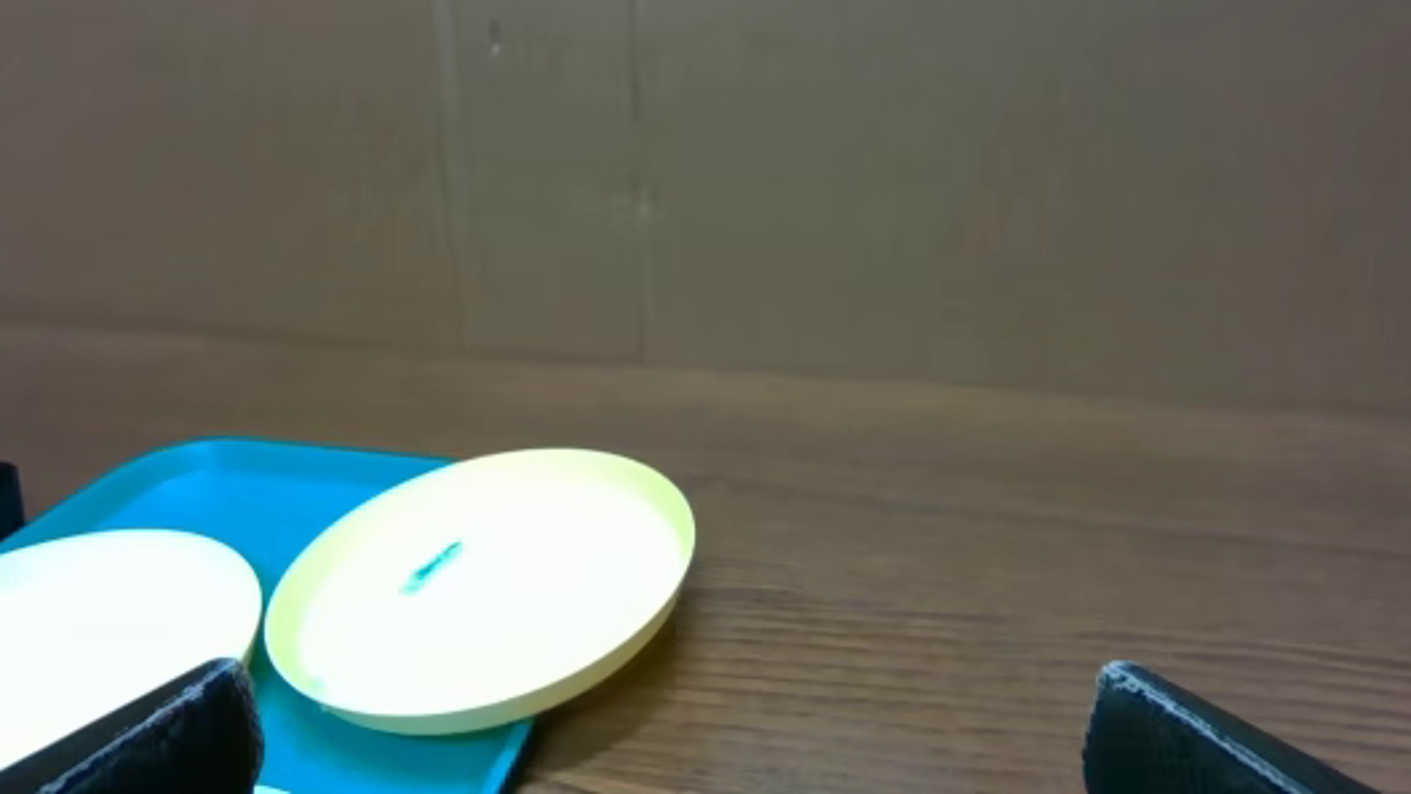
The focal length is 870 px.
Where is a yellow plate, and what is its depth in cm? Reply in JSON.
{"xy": [482, 592], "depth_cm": 39.7}
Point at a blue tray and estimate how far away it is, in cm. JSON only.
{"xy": [244, 490], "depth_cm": 49.6}
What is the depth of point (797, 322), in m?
0.62
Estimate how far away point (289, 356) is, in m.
0.68
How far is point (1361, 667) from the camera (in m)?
0.35
